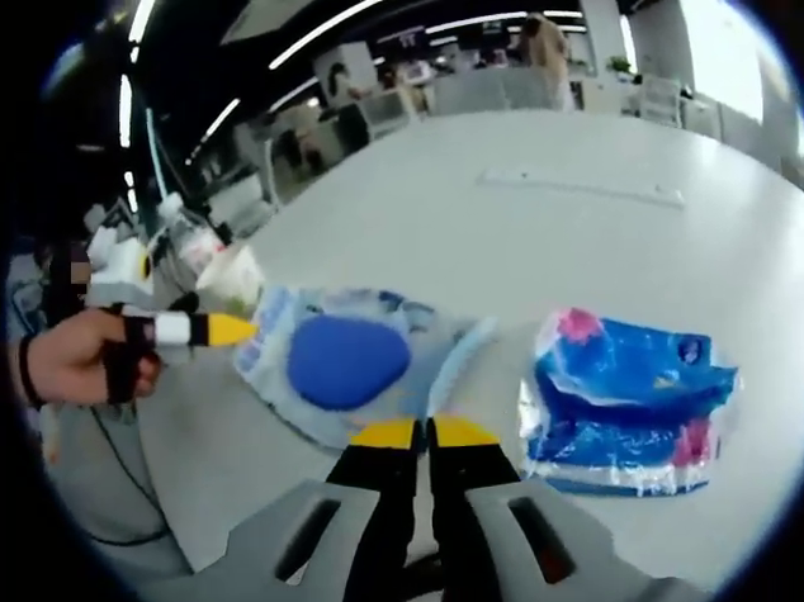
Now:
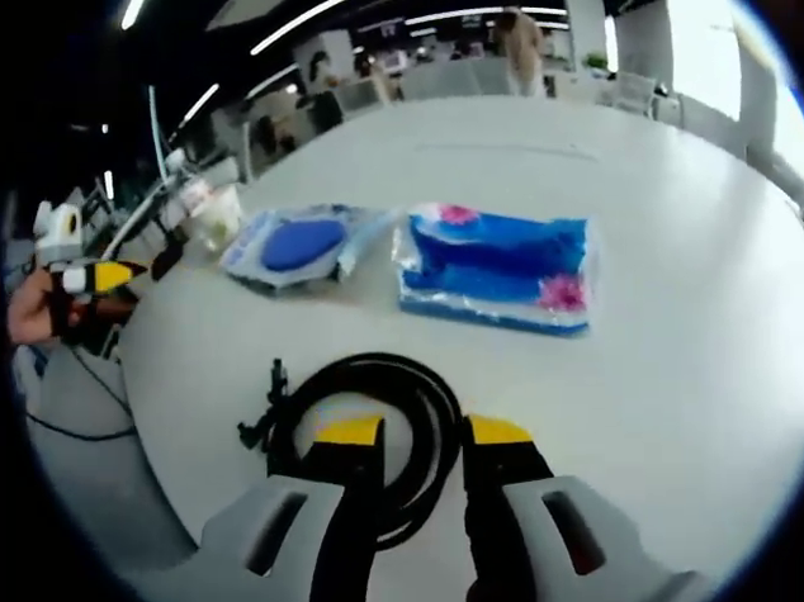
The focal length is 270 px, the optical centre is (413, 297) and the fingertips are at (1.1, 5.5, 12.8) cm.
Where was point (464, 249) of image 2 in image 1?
[611, 409]
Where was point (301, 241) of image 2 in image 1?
[347, 360]
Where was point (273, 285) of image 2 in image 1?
[314, 439]
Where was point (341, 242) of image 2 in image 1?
[410, 369]
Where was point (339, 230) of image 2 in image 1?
[402, 349]
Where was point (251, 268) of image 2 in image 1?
[277, 388]
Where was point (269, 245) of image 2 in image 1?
[298, 351]
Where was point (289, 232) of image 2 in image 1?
[326, 335]
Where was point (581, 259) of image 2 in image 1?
[719, 406]
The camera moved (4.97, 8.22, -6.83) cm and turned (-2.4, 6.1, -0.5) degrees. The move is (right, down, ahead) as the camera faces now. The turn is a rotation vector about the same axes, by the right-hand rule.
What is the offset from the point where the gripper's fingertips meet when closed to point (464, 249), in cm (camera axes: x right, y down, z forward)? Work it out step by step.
Same point in image 1: (611, 409)
Lens distortion: too large to triangulate
Depth by eye ≈ 17.5 cm
Right of the camera = (x - centre x) · depth / focal length = (464 - 413) · 17.5 / 270 = 3.3 cm
Down from the camera = (y - centre y) · depth / focal length = (249 - 297) · 17.5 / 270 = -3.1 cm
From the fingertips = (right, down, depth) - fingertips = (3.3, -3.1, 17.5) - (1.1, 5.5, 12.8) = (2.2, -8.6, 4.7) cm
Between the fingers? no
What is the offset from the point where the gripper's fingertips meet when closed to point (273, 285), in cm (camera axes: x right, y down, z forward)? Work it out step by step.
Same point in image 1: (314, 439)
Lens distortion: too large to triangulate
Depth by eye ≈ 21.5 cm
Right of the camera ≈ -12.4 cm
Down from the camera ≈ -1.0 cm
From the fingertips = (right, down, depth) - fingertips = (-12.4, -1.0, 21.5) - (1.1, 5.5, 12.8) = (-13.5, -6.5, 8.7) cm
Between the fingers? no
